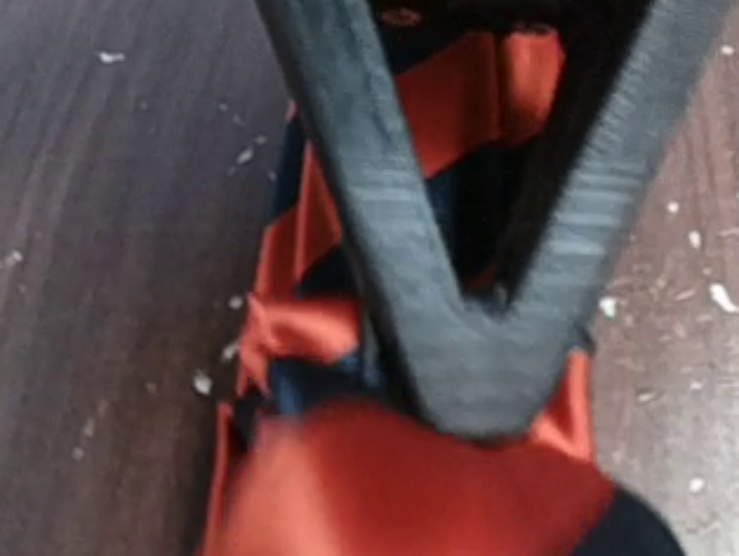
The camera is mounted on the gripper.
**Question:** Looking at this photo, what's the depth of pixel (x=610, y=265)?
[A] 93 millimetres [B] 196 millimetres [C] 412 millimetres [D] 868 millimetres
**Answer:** A

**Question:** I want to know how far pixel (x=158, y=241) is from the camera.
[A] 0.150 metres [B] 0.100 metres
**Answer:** A

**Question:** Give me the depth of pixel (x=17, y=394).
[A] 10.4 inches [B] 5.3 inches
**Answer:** B

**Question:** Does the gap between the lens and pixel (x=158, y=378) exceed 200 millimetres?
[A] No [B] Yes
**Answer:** A

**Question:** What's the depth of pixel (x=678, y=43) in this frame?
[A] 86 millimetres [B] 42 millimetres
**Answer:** A

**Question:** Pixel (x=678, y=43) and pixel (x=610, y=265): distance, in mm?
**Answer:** 28 millimetres.

